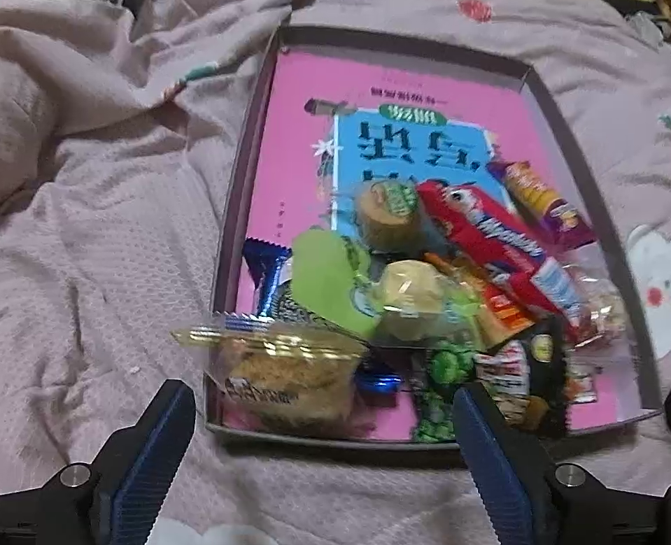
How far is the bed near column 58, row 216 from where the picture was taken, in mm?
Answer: 231 millimeters
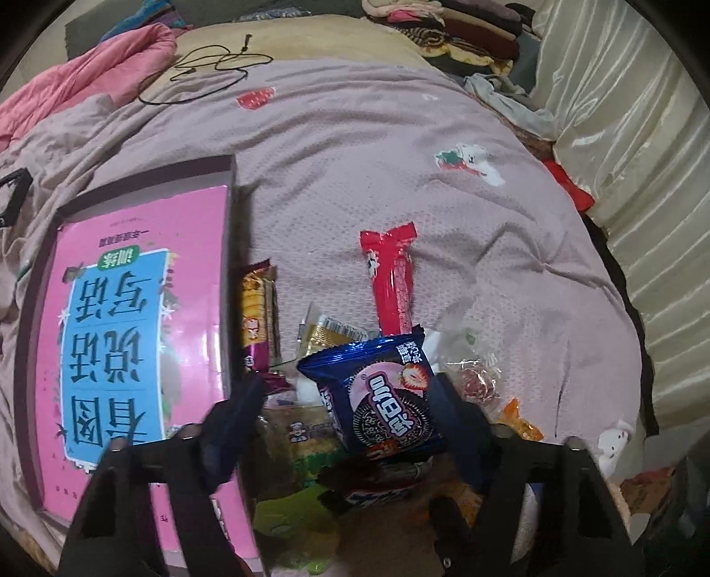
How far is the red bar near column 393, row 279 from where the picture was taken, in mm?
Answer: 158 millimeters
